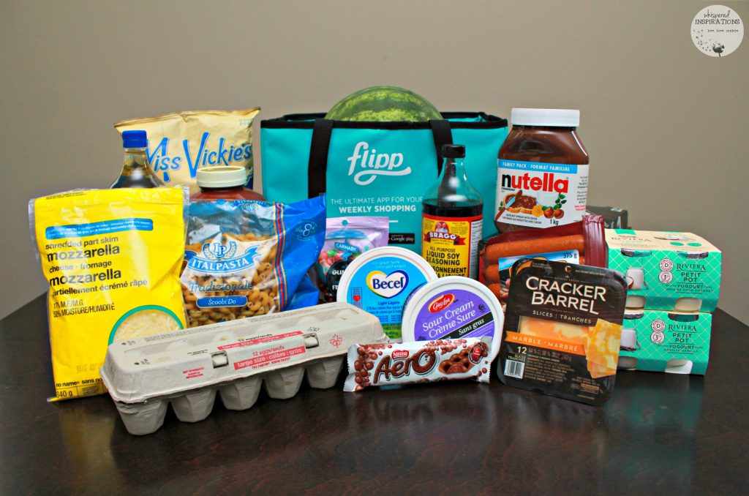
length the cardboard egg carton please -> 29.4 centimeters.
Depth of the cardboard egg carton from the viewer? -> 103.2 centimeters.
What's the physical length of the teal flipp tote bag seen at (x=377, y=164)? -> 31.2 centimeters.
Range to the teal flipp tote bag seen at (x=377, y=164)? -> 131.0 centimeters.
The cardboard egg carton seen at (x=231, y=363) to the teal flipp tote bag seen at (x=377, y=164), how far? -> 39.4 centimeters.
